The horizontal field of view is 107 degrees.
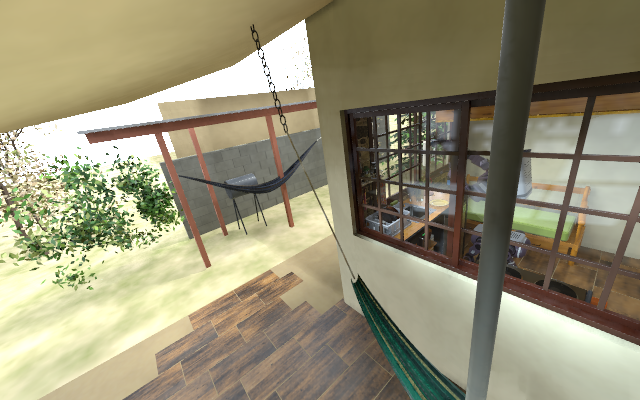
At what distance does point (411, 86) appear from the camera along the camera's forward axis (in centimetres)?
132.4

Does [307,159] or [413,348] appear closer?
[413,348]

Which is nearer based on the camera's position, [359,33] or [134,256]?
[359,33]

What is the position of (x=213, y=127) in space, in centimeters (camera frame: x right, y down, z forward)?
(-217.3, -147.9, 486.1)

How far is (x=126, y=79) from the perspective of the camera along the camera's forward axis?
1.352 m

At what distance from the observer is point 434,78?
1221mm

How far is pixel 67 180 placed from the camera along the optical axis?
3.016m

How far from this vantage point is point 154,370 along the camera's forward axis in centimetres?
229.2

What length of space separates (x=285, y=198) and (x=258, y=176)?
1.466 meters

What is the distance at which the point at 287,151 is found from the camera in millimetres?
6072

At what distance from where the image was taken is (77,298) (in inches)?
144.09

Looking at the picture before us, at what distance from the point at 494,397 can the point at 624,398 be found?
0.713 m

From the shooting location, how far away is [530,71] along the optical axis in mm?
418

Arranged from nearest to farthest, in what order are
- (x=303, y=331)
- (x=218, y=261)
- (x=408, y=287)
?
(x=408, y=287) → (x=303, y=331) → (x=218, y=261)

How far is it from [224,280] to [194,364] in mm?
1324

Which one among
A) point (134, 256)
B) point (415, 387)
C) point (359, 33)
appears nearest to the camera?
point (415, 387)

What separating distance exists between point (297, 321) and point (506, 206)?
252.8cm

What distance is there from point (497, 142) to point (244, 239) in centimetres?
464.6

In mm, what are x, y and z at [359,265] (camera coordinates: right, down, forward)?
(376, 624, 2269)

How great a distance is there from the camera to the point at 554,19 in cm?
85.4

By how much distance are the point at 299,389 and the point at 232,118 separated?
3.522 metres

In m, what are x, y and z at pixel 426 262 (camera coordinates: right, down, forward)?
(0.755, 0.443, 1.689)

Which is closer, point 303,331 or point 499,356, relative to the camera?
point 499,356
